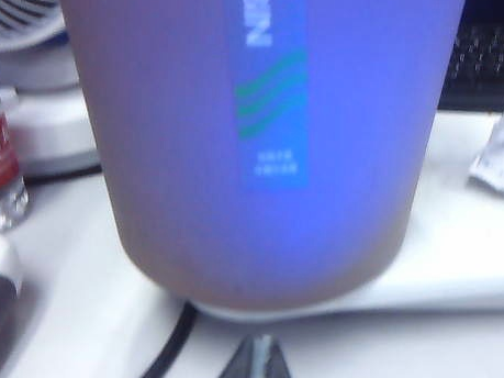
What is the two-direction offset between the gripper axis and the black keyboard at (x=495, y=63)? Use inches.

7.0 to the right and 3.1 down

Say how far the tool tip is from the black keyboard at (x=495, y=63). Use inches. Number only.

16.6

